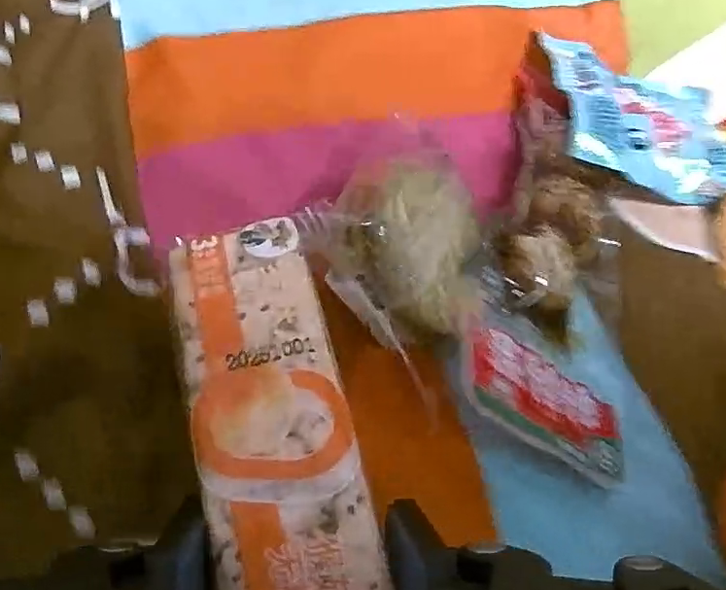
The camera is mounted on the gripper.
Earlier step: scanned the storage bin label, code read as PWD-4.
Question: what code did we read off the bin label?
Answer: The bin label code was PWD-4.

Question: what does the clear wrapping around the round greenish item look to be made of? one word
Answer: plastic

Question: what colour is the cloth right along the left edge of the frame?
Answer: brown with white markings

Question: How far is the surface at column 622, row 223 from where the picture was taken?
Answer: ~0.254 m

Question: Is the surface at column 0, row 245 farther from the camera than the surface at column 113, row 85, or is it the other way around?
Answer: the surface at column 113, row 85

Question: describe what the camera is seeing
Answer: Several packaged snacks lie on a multicoloured fabric, with a long printed packet between dark gripper fingers at the bottom.

Question: If I'm looking through this camera, how far away is the orange snack bar at column 269, row 423?
Answer: ~0.141 m

Question: Give me the range from the camera to the spot at column 343, row 84.
Answer: ~0.231 m

